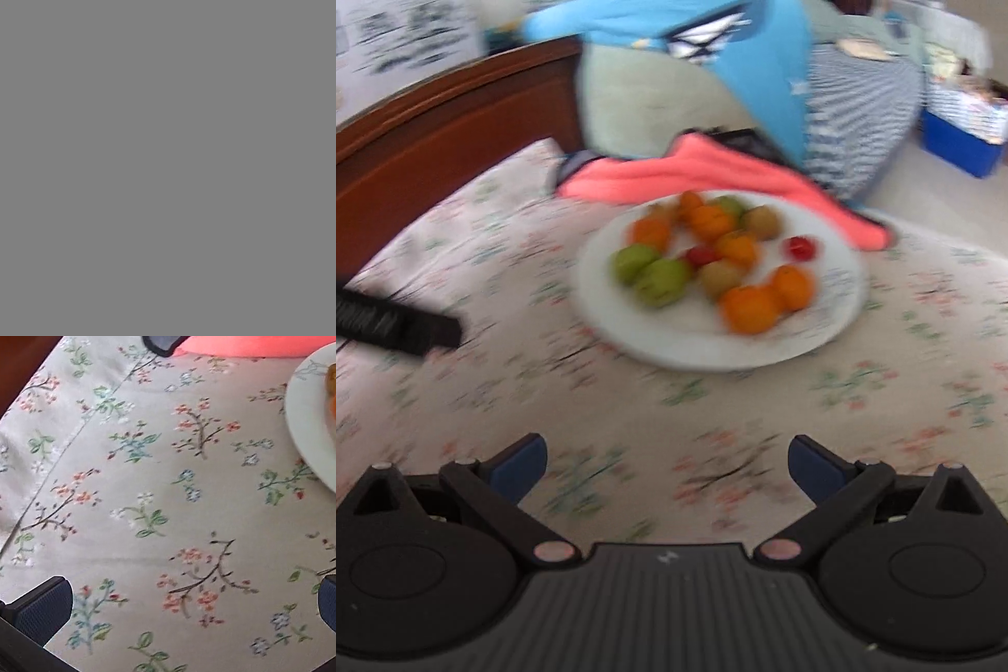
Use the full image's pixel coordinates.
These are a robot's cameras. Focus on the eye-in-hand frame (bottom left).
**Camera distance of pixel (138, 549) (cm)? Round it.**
24 cm.

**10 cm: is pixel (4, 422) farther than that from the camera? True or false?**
True.

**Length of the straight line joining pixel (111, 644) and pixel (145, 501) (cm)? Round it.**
10 cm.

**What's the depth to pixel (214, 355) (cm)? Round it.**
33 cm.

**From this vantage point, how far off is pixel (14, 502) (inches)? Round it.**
11 in.

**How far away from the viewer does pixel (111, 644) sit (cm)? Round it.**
22 cm.

